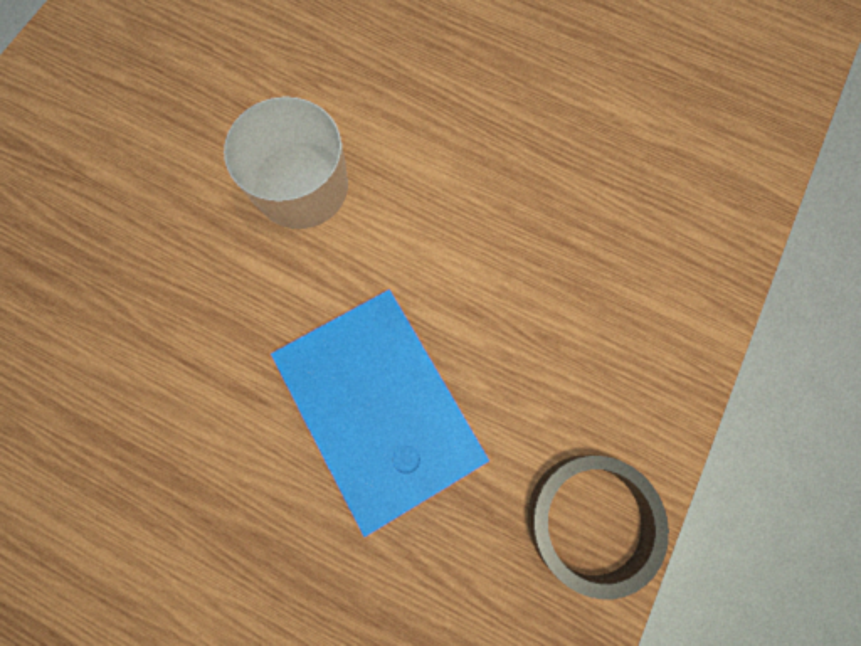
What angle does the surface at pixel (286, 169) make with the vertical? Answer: approximately 90 deg
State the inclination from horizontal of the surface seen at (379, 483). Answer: approximately 0 deg
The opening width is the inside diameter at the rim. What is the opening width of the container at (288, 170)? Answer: approximately 86 mm
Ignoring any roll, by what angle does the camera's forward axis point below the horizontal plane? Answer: approximately 77 deg
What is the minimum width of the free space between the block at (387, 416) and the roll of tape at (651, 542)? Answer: approximately 42 mm
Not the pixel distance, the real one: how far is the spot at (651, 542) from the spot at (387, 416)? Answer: approximately 207 mm
